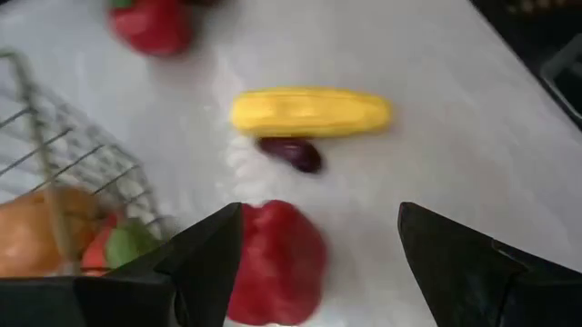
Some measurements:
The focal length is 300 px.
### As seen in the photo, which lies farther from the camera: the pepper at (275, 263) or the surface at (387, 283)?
Looks like the surface at (387, 283).

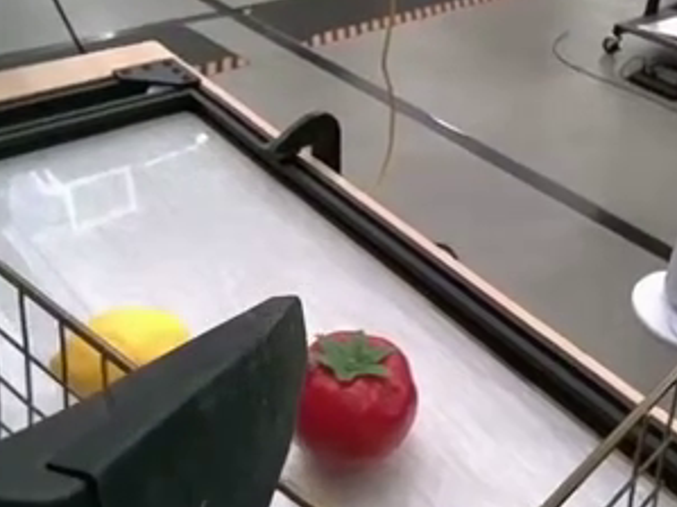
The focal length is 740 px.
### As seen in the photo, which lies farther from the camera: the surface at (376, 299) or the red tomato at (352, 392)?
Looks like the surface at (376, 299).

